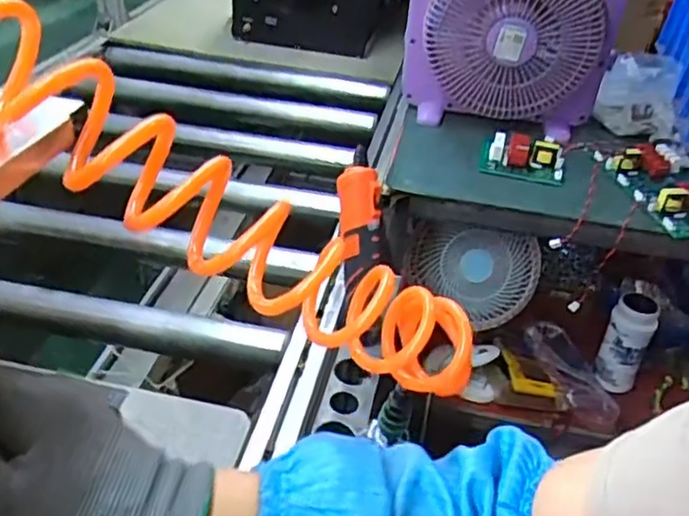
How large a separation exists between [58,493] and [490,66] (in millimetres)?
824

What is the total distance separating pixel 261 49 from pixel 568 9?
1.905ft

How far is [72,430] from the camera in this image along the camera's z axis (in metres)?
0.30

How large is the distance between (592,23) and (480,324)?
477 mm

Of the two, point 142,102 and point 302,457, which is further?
point 142,102

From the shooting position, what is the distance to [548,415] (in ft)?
3.58

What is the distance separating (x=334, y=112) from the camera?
1.11m

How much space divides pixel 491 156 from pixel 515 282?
0.20m

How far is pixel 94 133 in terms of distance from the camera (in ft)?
1.16

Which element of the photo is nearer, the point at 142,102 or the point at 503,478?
the point at 503,478

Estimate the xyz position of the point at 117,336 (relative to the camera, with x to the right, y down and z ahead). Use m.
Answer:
(-0.246, 0.085, 0.727)

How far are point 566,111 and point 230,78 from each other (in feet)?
2.02

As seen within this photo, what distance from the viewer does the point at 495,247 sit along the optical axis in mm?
979

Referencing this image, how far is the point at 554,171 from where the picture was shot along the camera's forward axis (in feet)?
3.06

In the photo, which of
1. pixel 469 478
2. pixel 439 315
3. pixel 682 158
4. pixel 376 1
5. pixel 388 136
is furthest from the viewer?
pixel 376 1

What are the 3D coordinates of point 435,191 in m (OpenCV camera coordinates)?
(0.121, -0.089, 0.881)

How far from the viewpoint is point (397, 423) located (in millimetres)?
569

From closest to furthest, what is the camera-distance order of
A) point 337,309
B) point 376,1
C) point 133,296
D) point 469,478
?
point 469,478, point 337,309, point 133,296, point 376,1

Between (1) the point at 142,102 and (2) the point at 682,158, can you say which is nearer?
(2) the point at 682,158

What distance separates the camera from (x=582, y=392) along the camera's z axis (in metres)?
1.06

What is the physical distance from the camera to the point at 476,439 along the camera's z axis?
3.775ft

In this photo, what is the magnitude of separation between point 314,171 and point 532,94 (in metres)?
0.35

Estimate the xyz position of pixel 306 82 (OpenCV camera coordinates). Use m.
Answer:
(-0.071, -0.327, 1.238)
